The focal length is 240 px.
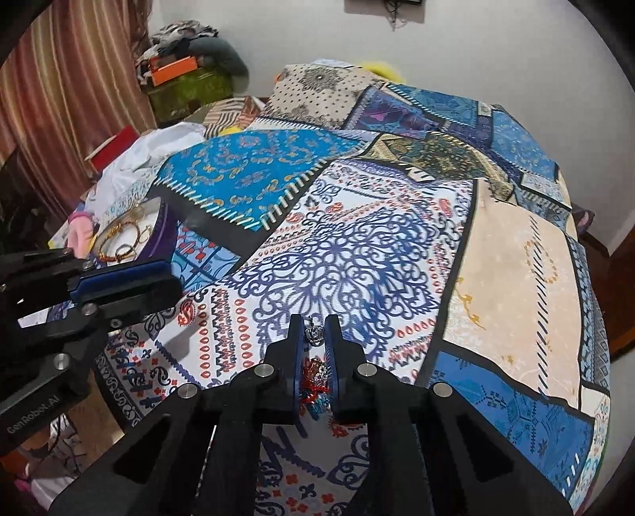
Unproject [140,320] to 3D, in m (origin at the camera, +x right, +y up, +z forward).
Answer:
(-0.074, -0.026, 0.087)

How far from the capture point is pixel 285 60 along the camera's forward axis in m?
1.118

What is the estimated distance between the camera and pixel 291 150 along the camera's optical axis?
313 mm

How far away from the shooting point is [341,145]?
0.345 metres

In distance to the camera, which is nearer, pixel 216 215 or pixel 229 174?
pixel 216 215

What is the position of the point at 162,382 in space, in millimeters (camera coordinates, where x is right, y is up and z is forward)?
(-79, -64, 103)

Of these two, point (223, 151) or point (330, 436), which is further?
point (223, 151)

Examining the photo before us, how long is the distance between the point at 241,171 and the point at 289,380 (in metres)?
0.260

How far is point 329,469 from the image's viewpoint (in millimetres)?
76

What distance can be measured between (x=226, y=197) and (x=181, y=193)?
0.195ft

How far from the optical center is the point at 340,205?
23.1 centimetres

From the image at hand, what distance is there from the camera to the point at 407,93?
0.488 metres

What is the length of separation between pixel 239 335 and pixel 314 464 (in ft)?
0.252

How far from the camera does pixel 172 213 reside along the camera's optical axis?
0.224m

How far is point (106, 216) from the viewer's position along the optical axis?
31.1 cm

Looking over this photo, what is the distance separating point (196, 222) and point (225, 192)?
5.0 cm

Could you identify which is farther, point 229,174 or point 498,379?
point 229,174
